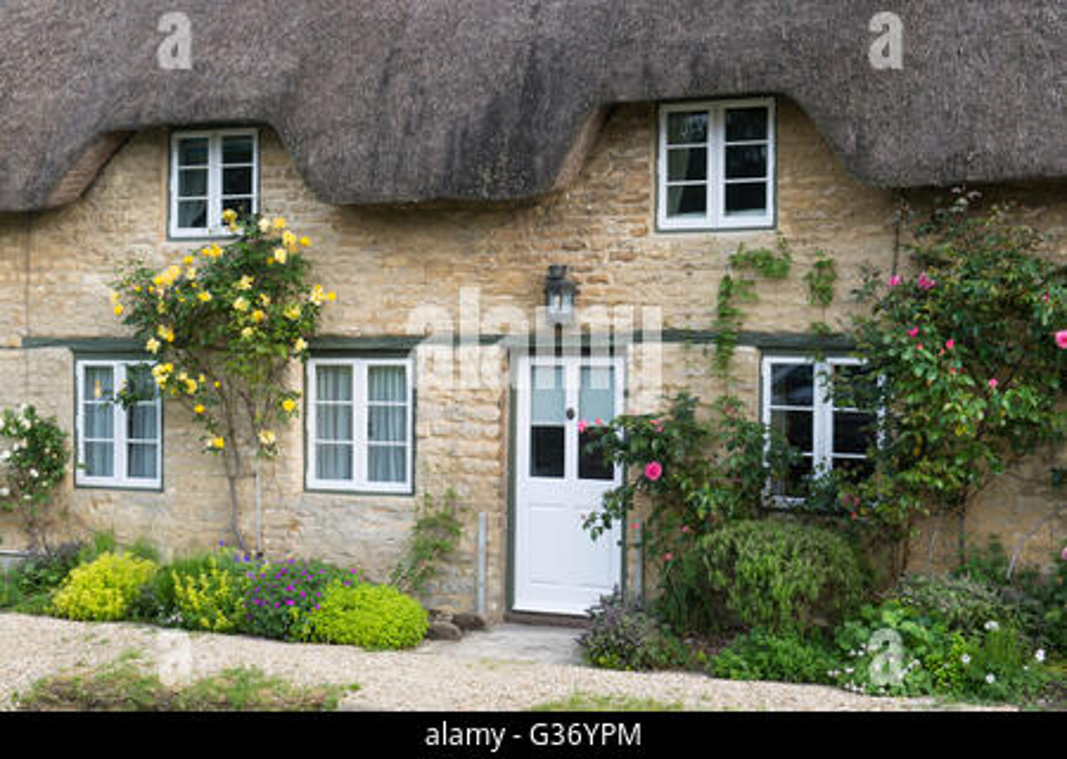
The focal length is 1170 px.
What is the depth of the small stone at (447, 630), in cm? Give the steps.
Edges: (426, 632), (463, 634)
Real span ≈ 28.0 cm
Span in pixels = √((463 - 426)² + (634 - 632)²) = 37 px
Depth = focal length · real span / span in pixels = 1170 · 28.0 / 37 = 885.4 cm
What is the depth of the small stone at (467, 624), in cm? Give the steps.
Edges: (452, 622), (485, 622)
Real span ≈ 26.5 cm
Span in pixels = 485 - 452 = 33 px
Depth = focal length · real span / span in pixels = 1170 · 26.5 / 33 = 939.5 cm
